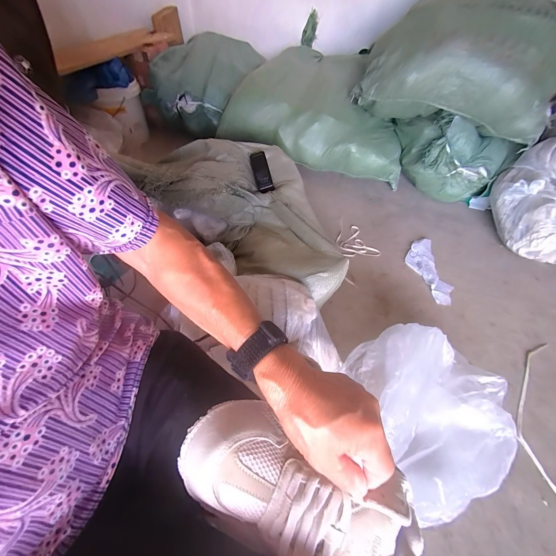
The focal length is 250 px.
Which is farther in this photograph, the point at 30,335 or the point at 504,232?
the point at 504,232

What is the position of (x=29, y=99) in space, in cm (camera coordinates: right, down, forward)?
(-14.2, -10.2, 14.1)

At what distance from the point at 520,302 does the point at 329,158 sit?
3.139 feet

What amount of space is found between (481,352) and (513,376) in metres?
0.092

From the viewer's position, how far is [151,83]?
1276 millimetres

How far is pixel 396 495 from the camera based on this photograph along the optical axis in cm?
21.7

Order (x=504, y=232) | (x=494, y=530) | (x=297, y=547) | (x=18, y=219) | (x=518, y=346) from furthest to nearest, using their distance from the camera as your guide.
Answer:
(x=504, y=232) → (x=518, y=346) → (x=494, y=530) → (x=297, y=547) → (x=18, y=219)

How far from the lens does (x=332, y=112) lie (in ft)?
4.008

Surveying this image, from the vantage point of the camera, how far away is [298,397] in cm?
19.4

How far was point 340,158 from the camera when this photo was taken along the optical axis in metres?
1.154

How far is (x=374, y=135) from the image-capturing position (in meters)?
1.152

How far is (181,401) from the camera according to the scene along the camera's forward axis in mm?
249

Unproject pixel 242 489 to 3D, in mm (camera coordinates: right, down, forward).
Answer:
(-29, 174, 202)

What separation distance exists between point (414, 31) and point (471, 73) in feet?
1.166

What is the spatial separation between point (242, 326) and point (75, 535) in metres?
0.203

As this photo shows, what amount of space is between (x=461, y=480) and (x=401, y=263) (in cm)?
70.3

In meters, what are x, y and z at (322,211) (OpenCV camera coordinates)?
(0.202, -0.300, 1.103)

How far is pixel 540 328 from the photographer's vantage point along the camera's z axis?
83.0 cm

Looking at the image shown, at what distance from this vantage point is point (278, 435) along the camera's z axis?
240 millimetres

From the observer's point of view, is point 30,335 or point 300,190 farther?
point 300,190

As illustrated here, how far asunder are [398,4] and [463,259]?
1881mm

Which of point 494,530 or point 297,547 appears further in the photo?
point 494,530

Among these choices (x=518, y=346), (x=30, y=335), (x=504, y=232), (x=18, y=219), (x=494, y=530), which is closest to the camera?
(x=18, y=219)
